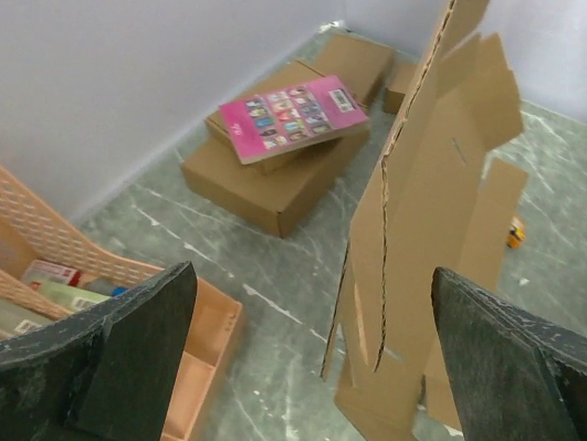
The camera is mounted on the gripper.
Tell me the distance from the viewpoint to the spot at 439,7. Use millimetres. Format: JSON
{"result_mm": 831}
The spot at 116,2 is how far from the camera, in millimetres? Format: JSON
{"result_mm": 578}
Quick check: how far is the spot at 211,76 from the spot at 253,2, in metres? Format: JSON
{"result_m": 0.150}
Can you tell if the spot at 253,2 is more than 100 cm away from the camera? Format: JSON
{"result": false}
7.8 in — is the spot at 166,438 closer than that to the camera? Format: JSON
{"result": false}
